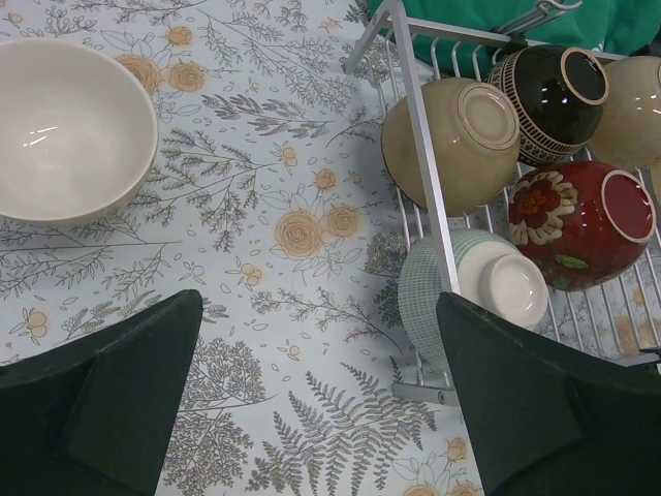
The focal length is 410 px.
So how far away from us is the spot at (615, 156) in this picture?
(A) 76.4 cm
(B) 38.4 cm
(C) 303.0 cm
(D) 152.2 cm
B
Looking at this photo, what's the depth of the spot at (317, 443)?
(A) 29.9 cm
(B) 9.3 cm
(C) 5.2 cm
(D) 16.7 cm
A
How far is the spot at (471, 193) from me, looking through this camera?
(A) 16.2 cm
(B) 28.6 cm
B
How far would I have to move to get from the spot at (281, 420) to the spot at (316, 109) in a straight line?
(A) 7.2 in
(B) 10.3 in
B
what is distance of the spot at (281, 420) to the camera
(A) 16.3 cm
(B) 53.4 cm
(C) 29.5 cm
C
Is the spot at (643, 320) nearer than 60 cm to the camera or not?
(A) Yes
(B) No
A
